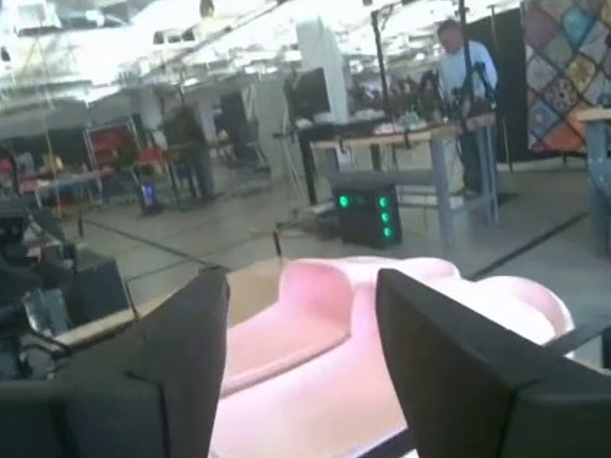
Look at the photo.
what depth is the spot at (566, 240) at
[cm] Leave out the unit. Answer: 319.1
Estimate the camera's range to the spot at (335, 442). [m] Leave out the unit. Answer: 0.223
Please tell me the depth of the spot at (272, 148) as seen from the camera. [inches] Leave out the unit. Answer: 180.4
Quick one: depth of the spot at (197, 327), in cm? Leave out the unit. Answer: 8.1
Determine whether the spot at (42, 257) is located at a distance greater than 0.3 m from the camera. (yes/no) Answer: Yes.
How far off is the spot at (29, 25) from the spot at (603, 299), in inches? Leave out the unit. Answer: 186.0
